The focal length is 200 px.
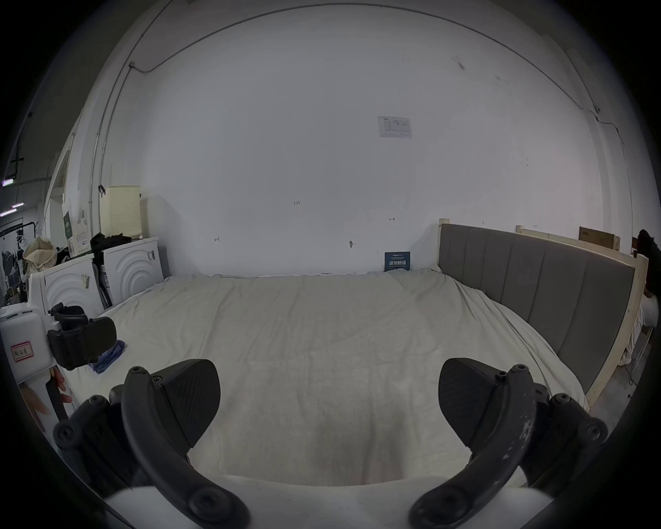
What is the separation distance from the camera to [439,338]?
480 mm

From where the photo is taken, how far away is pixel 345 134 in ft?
3.50

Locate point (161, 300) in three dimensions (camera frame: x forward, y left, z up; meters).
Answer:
(0.766, 0.888, -0.188)

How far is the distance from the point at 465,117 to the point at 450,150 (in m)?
0.37

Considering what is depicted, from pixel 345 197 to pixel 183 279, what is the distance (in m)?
1.24

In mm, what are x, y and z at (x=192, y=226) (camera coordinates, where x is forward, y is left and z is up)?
(1268, 1078, 300)

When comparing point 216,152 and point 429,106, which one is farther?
point 216,152

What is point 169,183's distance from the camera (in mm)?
1191

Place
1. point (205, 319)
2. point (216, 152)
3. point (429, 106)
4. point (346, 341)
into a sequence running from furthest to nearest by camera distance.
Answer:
1. point (216, 152)
2. point (429, 106)
3. point (205, 319)
4. point (346, 341)

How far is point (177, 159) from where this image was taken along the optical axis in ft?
3.73

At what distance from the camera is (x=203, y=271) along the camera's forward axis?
1341 mm

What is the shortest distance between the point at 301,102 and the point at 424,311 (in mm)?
1427

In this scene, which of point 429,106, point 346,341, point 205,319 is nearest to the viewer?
point 346,341

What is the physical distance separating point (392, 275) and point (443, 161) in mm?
870

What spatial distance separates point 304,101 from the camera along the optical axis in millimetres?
1015

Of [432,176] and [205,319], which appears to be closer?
[205,319]

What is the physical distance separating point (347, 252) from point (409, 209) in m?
0.49

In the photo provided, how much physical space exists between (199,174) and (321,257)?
1.14m

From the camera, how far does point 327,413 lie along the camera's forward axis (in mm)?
307

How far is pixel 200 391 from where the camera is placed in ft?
0.20

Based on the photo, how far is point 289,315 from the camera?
2.243ft

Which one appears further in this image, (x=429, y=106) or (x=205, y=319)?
(x=429, y=106)

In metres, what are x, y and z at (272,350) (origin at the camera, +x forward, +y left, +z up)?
(0.494, 0.162, -0.237)
